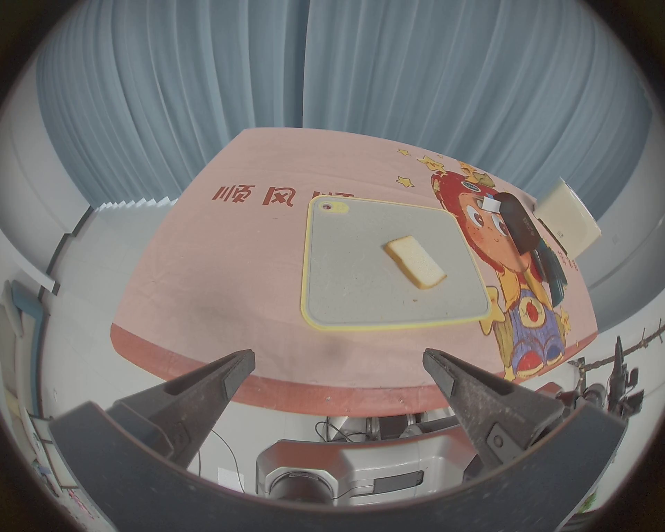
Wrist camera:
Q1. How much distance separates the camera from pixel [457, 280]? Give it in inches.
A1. About 8.7 in.

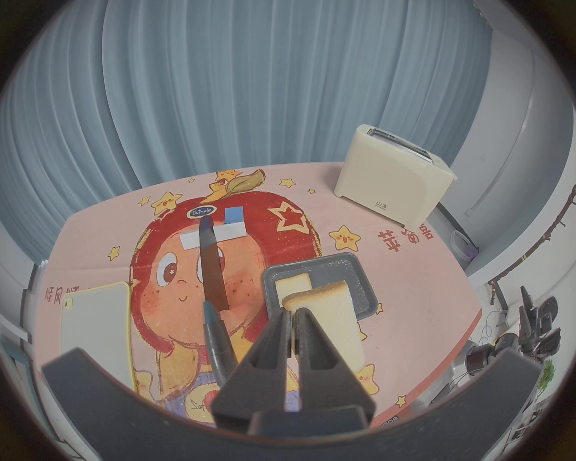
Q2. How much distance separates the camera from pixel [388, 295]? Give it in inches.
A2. About 8.7 in.

